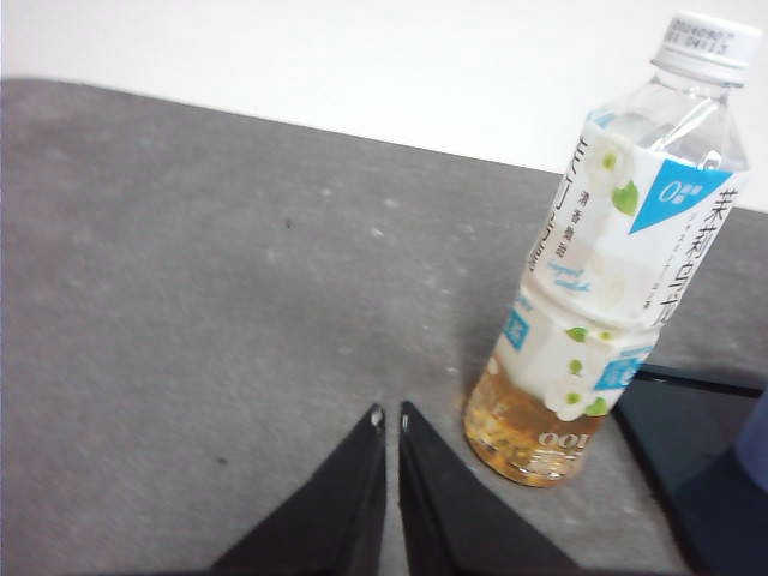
Lateral offset direction of the pale bottle relative to the TCP: left or right? Answer in a sentence.
Answer: From the hand's current position, the pale bottle is to the right.
Would a 4 cm advance of the TCP along its approach vector fall short of the pale bottle? (Y/N)
Answer: Y
In the gripper frame, how far must I translate up or down so I'm aligned with the pale bottle? Answer in a sentence.
Answer: In the tool frame, the up-or-down offset from the tool line to the pale bottle is 0.7 cm up.
